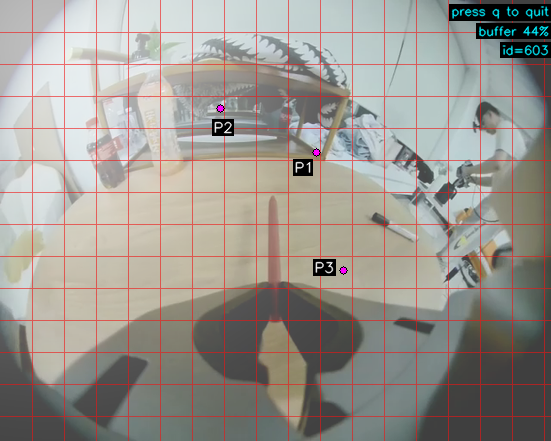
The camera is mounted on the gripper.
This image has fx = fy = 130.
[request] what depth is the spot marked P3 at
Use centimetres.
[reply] I'd say 15.5 centimetres.
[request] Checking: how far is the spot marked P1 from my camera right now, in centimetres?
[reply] The camera is 44.4 centimetres from the spot marked P1.
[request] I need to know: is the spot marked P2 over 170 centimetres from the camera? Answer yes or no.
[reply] No.
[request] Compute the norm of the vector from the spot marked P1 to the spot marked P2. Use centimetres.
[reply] ~131.7 centimetres
